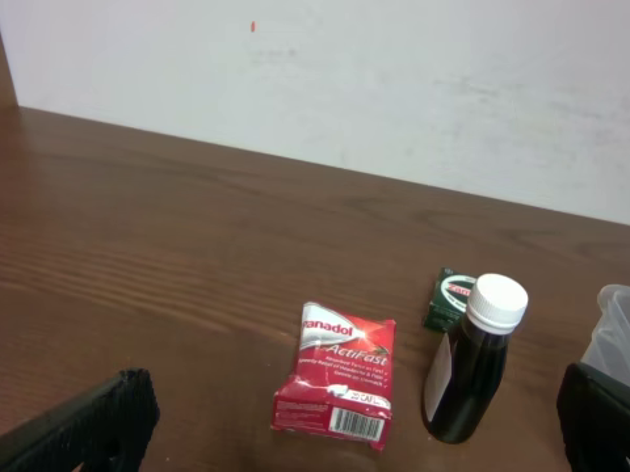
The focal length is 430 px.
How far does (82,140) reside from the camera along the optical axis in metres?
0.597

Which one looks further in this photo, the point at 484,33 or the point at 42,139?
the point at 42,139

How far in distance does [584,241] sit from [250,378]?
0.463 m

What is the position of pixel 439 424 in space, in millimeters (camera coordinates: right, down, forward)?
(79, 120, 264)

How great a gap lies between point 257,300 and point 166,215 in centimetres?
16.5

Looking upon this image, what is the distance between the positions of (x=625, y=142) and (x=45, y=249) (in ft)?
2.192

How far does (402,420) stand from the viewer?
0.280 metres

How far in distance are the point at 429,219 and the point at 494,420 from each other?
0.918ft

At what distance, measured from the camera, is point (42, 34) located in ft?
2.008

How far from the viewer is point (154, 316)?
1.109ft

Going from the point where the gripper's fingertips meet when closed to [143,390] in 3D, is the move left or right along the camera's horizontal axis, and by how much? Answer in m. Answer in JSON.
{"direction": "left", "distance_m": 0.043}

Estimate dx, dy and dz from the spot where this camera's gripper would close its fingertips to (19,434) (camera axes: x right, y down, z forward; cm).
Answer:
(-5.0, -0.4, -2.9)

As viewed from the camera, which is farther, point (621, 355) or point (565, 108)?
point (565, 108)

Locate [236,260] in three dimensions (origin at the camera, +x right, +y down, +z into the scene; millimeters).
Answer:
(-73, 23, 409)

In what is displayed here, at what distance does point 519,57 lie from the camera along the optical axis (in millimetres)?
499

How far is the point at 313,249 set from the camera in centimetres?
43.8

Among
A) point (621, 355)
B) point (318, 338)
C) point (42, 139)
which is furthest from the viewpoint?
point (42, 139)

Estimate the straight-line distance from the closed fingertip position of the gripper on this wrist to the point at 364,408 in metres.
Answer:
0.168

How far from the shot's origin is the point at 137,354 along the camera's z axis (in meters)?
0.306

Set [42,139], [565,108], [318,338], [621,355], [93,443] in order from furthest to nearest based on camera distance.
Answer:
[42,139] > [565,108] > [318,338] > [621,355] > [93,443]

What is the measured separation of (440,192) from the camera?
595mm

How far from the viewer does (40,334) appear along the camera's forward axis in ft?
1.027

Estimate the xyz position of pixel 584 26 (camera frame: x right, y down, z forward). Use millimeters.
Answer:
(313, -244, 469)

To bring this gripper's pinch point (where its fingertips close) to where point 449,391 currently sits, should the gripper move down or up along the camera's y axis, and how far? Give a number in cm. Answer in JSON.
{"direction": "down", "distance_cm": 5.9}

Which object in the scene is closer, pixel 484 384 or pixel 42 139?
pixel 484 384

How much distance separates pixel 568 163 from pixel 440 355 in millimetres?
426

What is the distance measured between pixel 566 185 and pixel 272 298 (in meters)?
0.451
